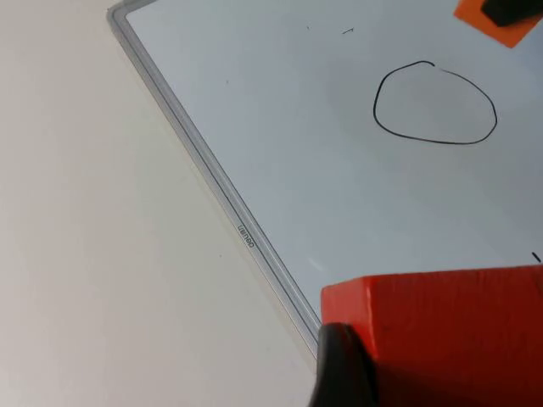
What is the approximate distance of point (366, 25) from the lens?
0.520 m

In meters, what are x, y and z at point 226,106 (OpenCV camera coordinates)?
(-0.045, -0.099, 0.481)

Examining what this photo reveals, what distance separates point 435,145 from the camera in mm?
454

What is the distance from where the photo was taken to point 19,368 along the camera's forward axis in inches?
15.03

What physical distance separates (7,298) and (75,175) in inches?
4.56

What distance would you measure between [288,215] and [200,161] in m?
0.094

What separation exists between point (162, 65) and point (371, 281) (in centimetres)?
44.4

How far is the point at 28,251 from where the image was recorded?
1.391 feet

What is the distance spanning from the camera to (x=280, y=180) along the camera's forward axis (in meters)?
0.444

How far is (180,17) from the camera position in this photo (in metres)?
0.534

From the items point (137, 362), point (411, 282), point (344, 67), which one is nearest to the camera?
point (411, 282)

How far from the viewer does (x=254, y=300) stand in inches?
15.77

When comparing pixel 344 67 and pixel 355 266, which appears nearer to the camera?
pixel 355 266

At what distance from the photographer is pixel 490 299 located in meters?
0.109

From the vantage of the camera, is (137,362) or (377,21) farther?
(377,21)

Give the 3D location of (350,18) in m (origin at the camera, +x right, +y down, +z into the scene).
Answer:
(0.077, -0.196, 0.526)

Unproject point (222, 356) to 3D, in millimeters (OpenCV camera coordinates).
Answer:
(-38, 105, 382)

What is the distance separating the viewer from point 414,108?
1.548ft

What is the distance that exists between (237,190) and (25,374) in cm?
21.0

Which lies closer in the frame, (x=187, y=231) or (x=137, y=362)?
(x=137, y=362)

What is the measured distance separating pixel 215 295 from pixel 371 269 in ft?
0.404

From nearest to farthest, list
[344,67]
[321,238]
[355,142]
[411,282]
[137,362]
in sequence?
[411,282] < [137,362] < [321,238] < [355,142] < [344,67]
